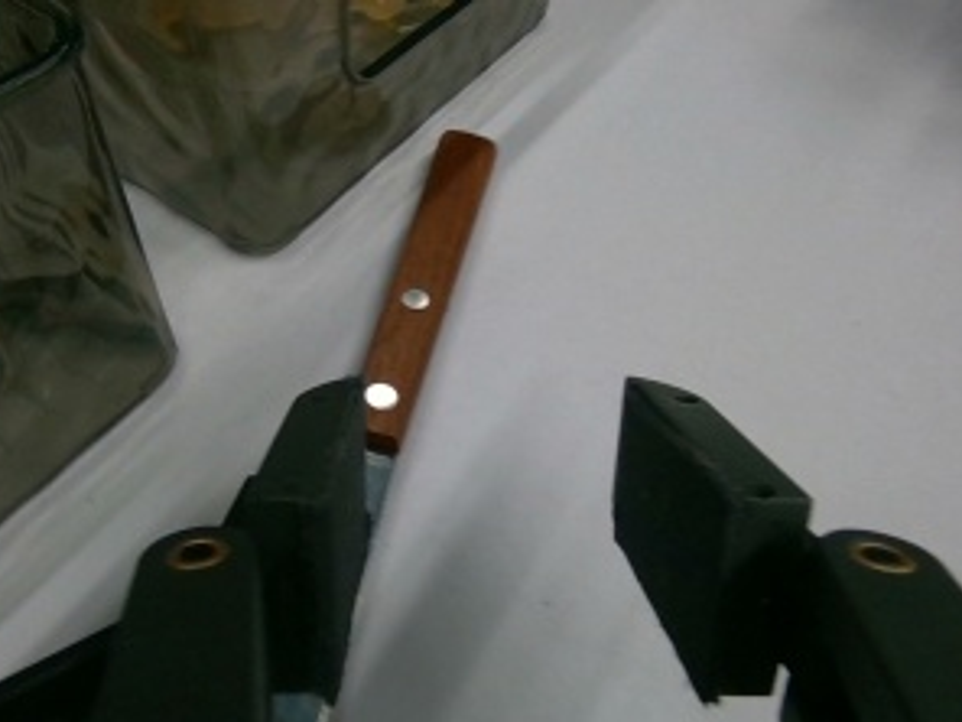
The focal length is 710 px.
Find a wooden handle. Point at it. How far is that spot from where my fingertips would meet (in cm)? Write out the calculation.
Where the fingertips would meet: pixel (492, 436), depth ≈ 11.4 cm
Wooden handle: pixel (463, 164), depth ≈ 18.5 cm
Forward = object depth − fingertip depth = 18.5 − 11.4 = 7.1 cm
Right of the fingertips ≈ -0.1 cm
Down from the fingertips ≈ -6.7 cm
Straight-line distance = √(forward² + right² + down²) = √(7.1² + (-0.1)² + (-6.7)²) = 9.8 cm
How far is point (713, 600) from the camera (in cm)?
7.3
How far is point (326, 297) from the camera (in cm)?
17.3
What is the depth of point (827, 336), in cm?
18.0
